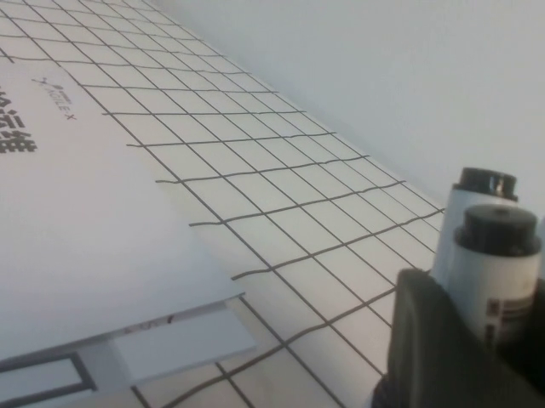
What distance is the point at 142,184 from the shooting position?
26.7 cm

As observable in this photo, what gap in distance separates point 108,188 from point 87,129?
57mm

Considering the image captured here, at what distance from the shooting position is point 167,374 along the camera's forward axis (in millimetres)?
178

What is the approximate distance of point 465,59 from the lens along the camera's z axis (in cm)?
47.0

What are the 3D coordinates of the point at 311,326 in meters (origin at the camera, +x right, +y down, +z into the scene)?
(0.025, 0.064, 0.283)

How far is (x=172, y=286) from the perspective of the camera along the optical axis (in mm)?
211

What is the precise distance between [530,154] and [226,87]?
30.8 cm

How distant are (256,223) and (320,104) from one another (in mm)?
273

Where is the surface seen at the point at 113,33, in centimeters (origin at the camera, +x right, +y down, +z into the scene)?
(-16.9, -19.6, 57.6)

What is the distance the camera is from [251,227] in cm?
34.8

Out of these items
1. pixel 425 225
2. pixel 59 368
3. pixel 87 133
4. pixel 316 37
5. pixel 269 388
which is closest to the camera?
pixel 59 368

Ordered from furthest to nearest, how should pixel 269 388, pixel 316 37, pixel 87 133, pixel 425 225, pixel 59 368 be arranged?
pixel 316 37, pixel 425 225, pixel 87 133, pixel 269 388, pixel 59 368

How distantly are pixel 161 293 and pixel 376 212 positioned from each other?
0.28 m

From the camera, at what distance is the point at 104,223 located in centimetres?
23.0

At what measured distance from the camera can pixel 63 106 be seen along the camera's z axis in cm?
30.3

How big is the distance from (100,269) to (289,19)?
46.4cm

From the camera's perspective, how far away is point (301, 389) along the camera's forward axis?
0.24 m

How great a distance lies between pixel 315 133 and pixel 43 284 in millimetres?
398

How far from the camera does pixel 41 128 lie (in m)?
0.27

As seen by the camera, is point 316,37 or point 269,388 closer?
point 269,388

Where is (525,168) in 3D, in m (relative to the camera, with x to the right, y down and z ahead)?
(0.228, -0.036, 0.455)

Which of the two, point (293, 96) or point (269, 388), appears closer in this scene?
point (269, 388)

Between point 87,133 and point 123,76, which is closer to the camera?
point 87,133
